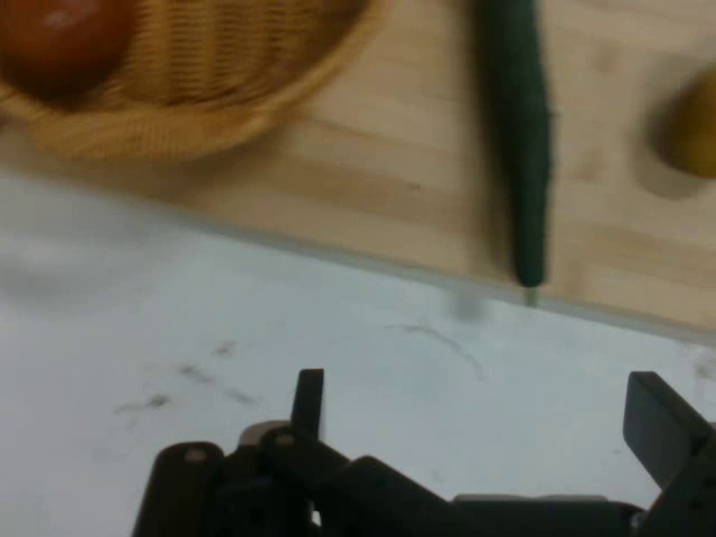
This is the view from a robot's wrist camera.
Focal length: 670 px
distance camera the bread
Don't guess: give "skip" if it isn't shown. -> skip
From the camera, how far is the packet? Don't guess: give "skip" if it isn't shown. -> skip
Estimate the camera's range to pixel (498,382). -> about 37.9 cm
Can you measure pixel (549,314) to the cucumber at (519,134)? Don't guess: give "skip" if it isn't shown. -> about 10.3 cm
